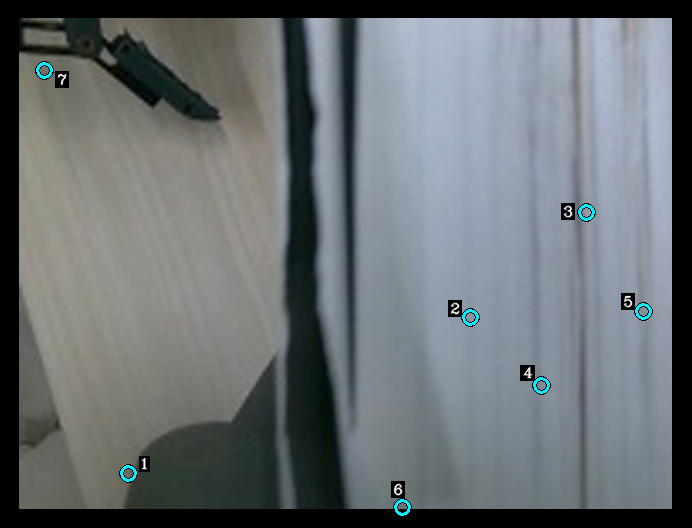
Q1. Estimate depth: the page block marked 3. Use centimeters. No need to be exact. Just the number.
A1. 6

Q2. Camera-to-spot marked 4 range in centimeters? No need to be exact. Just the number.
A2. 6

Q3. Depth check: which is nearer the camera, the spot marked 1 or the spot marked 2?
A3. spot marked 2

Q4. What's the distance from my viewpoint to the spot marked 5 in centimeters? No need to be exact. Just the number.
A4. 6

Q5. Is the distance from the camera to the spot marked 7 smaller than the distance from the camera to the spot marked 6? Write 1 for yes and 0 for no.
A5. 0

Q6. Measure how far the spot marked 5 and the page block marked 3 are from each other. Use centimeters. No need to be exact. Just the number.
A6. 1

